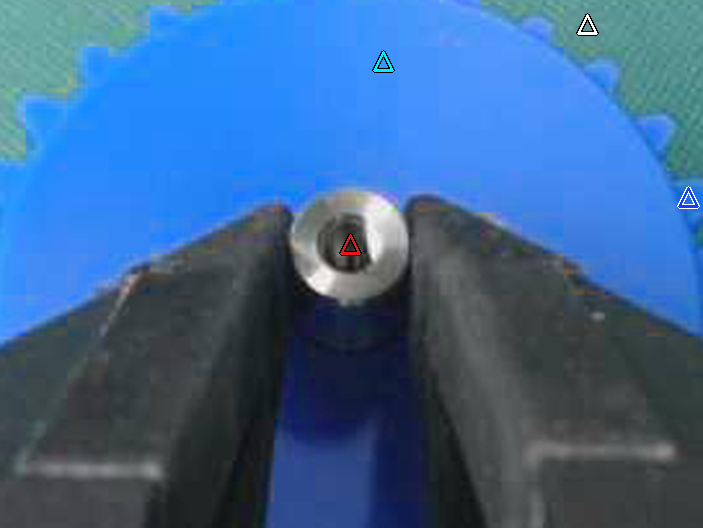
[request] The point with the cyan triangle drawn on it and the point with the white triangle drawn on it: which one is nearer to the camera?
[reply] the point with the cyan triangle drawn on it
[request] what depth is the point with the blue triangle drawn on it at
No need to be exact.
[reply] 18 centimeters
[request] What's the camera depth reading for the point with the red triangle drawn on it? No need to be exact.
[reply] 17 centimeters
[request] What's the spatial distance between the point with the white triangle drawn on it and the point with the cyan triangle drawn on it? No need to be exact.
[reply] 5 centimeters
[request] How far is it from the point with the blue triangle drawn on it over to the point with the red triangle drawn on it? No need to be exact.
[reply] 4 centimeters
